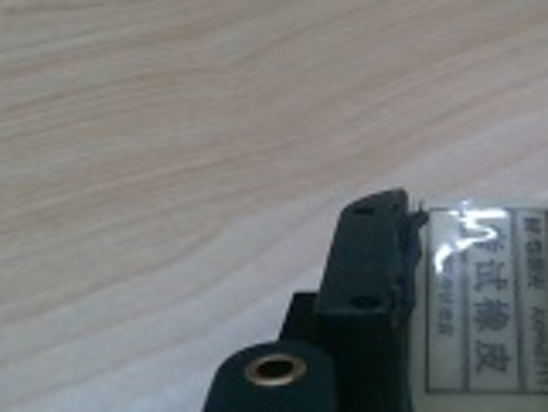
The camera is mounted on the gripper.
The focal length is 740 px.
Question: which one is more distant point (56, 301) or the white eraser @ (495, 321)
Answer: point (56, 301)

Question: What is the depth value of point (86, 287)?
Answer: 6.5 inches

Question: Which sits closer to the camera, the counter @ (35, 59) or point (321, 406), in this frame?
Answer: point (321, 406)

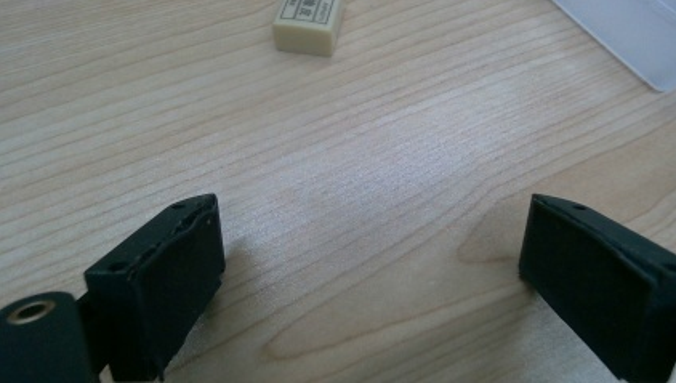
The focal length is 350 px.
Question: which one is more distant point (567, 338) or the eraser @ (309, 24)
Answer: the eraser @ (309, 24)

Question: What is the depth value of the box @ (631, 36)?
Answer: 5.6 inches

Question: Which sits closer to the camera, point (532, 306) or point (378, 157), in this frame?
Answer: point (532, 306)

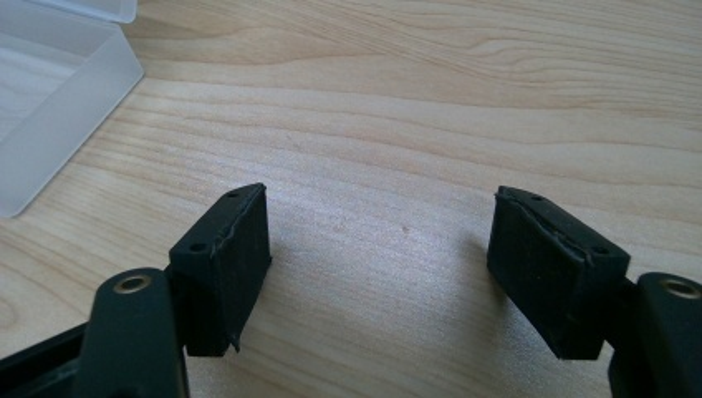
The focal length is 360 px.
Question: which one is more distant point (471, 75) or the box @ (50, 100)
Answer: point (471, 75)

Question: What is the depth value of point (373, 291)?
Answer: 4.0 inches

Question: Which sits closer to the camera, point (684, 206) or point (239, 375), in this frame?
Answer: point (239, 375)

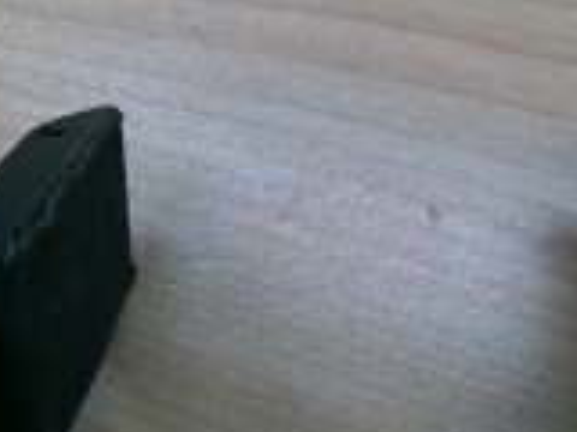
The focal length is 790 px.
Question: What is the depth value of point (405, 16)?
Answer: 4.8 inches

